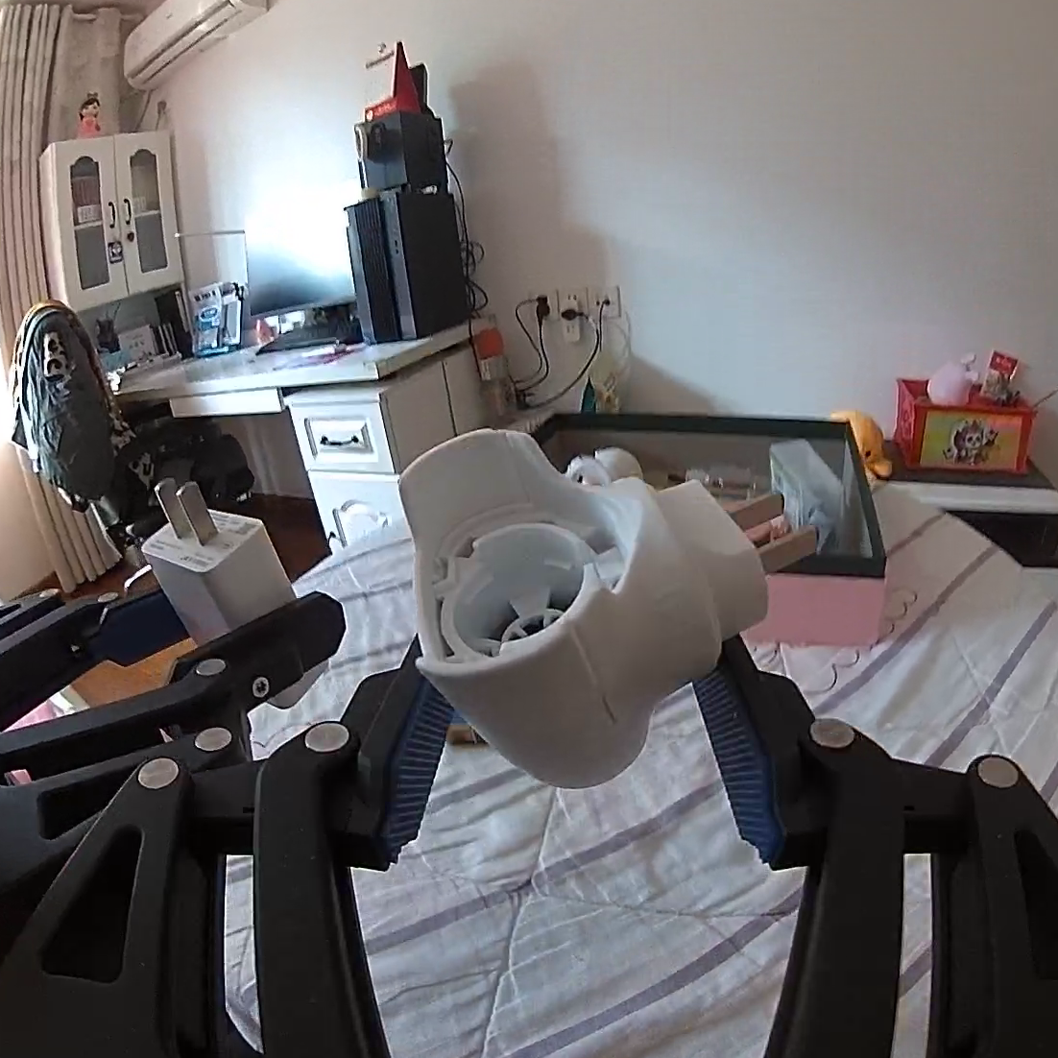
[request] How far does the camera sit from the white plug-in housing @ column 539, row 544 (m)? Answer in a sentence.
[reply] In camera coordinates, the white plug-in housing @ column 539, row 544 has a depth of 0.097 m.
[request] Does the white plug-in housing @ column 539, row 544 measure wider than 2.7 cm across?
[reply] Yes.
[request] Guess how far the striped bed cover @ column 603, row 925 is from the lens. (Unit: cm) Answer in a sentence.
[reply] From where the picture was taken, the striped bed cover @ column 603, row 925 is about 17.5 cm away.
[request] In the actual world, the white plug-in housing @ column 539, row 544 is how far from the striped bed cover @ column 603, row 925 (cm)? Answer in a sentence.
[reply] The vector from the white plug-in housing @ column 539, row 544 to the striped bed cover @ column 603, row 925 has a length of 17.7 cm.
